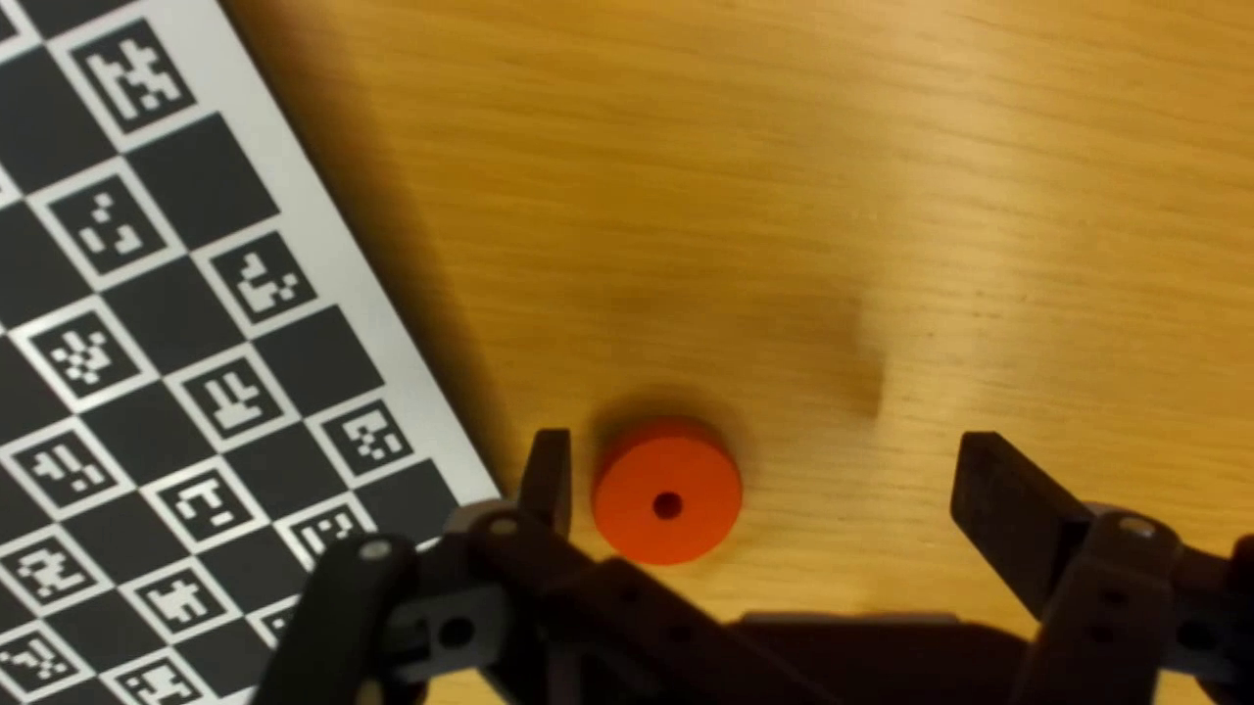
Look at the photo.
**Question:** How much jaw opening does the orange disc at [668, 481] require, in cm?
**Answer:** Roughly 3.7 centimeters

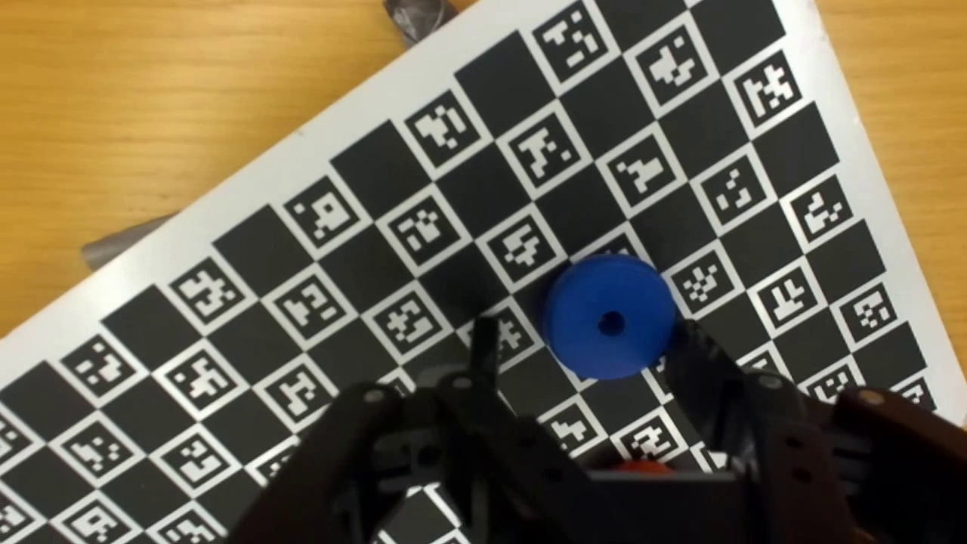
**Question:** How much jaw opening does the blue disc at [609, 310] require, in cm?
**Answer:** Roughly 3.7 centimeters

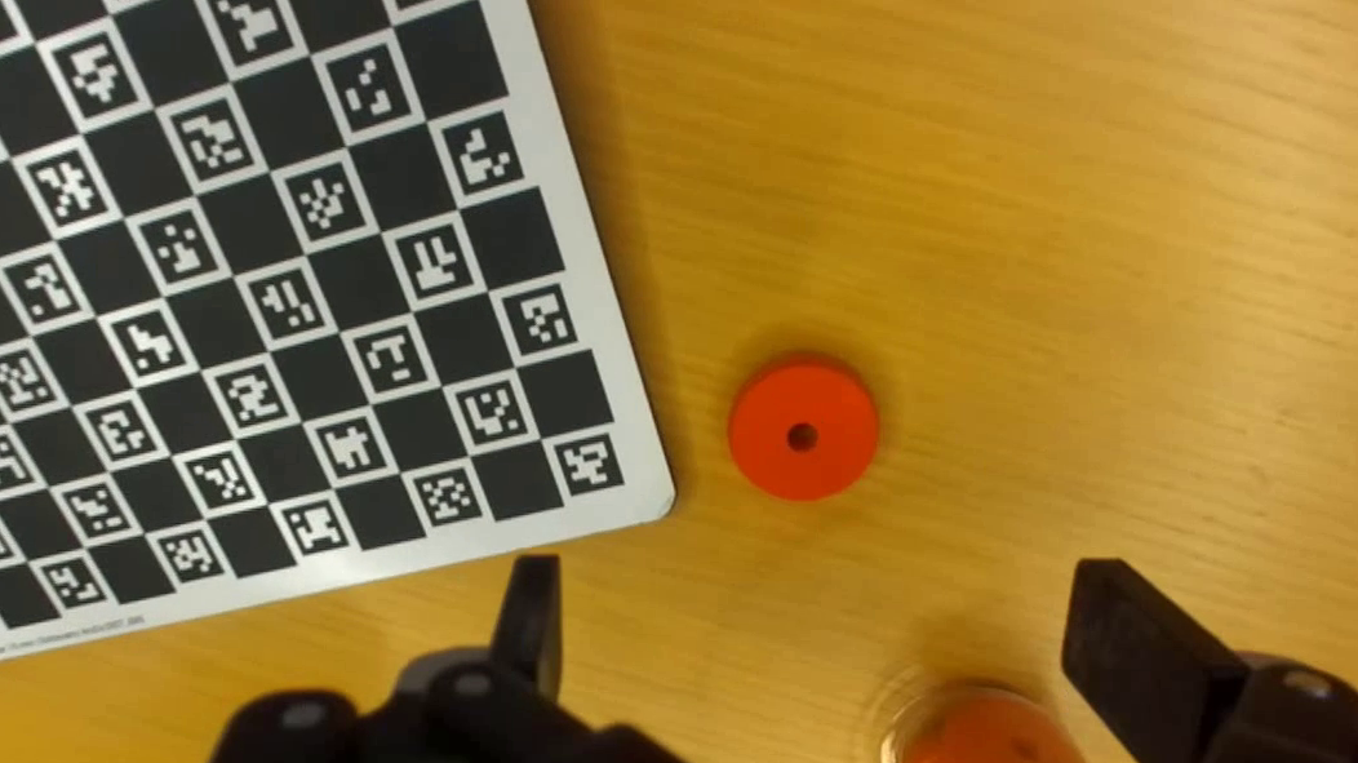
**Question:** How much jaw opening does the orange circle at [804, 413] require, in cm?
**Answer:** Roughly 3.7 centimeters

